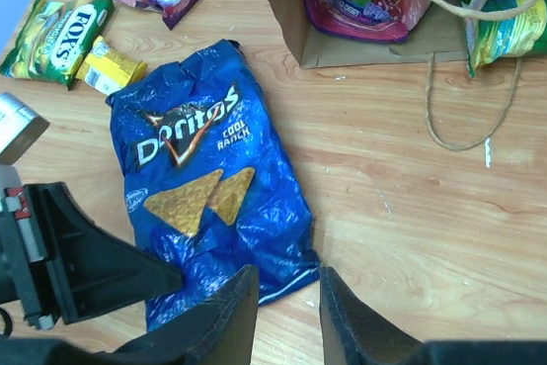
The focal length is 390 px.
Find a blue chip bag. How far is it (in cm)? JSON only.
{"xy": [218, 206], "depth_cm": 32.9}
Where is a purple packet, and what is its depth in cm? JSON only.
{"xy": [176, 8], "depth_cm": 46.5}
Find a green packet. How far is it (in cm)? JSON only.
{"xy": [57, 35], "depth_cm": 51.0}
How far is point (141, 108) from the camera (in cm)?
42.2
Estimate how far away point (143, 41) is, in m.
0.495
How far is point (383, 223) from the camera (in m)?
0.316
